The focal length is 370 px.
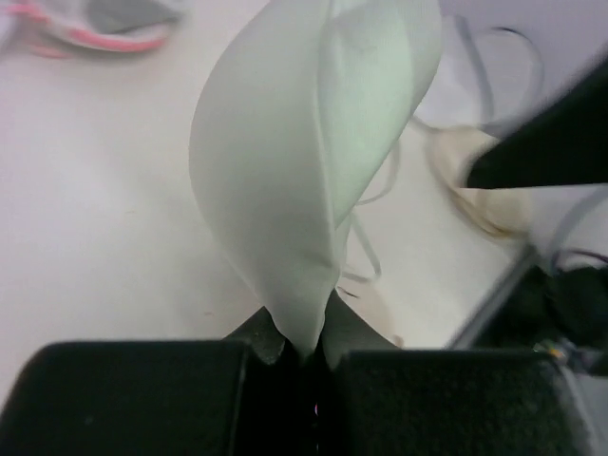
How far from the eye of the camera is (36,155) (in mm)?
389

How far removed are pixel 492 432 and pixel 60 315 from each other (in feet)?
1.301

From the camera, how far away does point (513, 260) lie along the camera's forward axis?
0.565 metres

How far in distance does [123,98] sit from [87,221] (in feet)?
0.556

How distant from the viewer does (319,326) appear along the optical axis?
8.9cm

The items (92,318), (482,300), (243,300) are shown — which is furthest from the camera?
(482,300)

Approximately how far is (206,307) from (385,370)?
0.375 m

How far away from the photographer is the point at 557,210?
1.730 ft

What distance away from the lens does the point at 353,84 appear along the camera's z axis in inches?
4.46

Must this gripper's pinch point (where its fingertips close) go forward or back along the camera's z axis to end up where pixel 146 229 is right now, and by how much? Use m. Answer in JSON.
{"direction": "forward", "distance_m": 0.247}

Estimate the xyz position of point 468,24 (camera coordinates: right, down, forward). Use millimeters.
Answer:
(279, -360, 645)

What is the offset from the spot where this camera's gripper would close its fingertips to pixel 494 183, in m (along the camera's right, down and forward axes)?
(0.081, -0.038, 0.009)

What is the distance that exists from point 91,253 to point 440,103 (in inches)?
20.75

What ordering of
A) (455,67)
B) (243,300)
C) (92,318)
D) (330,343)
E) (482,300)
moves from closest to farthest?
1. (330,343)
2. (92,318)
3. (243,300)
4. (482,300)
5. (455,67)

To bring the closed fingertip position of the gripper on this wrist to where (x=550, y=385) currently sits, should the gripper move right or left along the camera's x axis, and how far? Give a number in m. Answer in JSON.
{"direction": "right", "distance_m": 0.022}

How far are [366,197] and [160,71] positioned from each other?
322mm

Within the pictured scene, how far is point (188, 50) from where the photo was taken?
0.520 m

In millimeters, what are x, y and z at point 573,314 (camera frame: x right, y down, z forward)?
(291, 94, 406)

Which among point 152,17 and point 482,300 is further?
point 482,300

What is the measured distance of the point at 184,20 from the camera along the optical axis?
543 mm

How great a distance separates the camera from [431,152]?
596mm

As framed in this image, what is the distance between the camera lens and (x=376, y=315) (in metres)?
0.446

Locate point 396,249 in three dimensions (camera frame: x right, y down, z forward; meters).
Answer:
(0.116, 0.026, 0.498)

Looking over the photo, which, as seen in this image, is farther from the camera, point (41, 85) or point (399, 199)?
point (399, 199)

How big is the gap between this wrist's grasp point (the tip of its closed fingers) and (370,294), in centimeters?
32.2

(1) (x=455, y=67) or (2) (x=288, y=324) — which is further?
(1) (x=455, y=67)

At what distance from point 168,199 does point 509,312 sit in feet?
1.521
